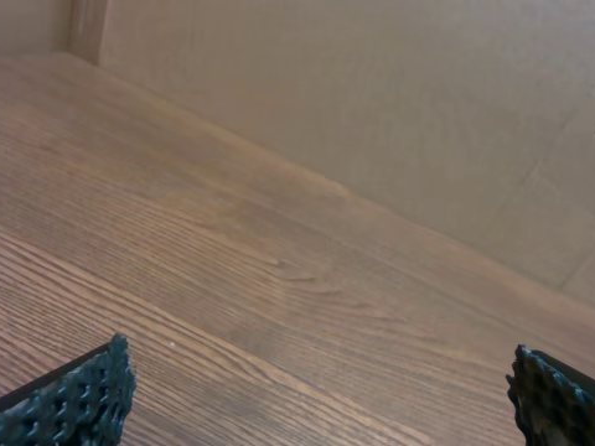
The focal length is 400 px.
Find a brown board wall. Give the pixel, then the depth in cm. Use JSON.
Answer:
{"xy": [424, 99], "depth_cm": 55.0}

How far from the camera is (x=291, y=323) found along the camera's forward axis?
34.4 centimetres

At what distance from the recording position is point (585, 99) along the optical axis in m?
0.49

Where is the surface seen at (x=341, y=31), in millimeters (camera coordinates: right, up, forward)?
(61, 262, 546)

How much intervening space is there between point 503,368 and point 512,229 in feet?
0.88

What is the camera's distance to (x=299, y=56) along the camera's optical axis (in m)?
0.57

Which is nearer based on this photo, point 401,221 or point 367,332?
point 367,332

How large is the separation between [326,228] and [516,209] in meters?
0.30

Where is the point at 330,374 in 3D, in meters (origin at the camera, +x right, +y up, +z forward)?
(0.026, -0.118, 0.312)

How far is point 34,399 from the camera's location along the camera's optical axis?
0.07 meters

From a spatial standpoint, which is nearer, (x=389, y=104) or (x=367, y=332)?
(x=367, y=332)

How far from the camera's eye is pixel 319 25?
0.55m

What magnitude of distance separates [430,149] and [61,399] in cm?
56.9

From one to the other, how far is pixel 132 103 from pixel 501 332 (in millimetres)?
576

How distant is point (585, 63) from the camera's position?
0.48 meters

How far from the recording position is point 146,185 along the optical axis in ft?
1.44

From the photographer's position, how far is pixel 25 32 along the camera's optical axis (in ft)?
2.00

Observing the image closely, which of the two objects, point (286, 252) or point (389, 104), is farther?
point (389, 104)
